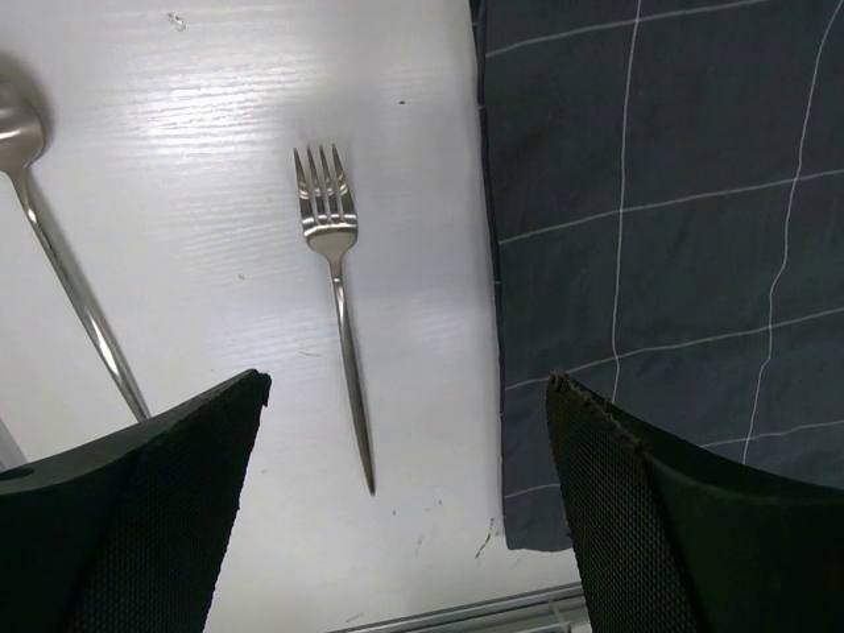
Prompt: Which of the fork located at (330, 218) and the steel spoon is closer to the fingertips?
(A) the fork (B) the steel spoon
Response: (A)

Prompt: Looking down the gripper's axis, how far ahead of the tips is the spoon handle?
(A) 422 mm (B) 92 mm (C) 197 mm
Response: (B)

Prompt: Which way to the spoon handle from the tool tip, left or right?
(A) left (B) right
Response: (A)

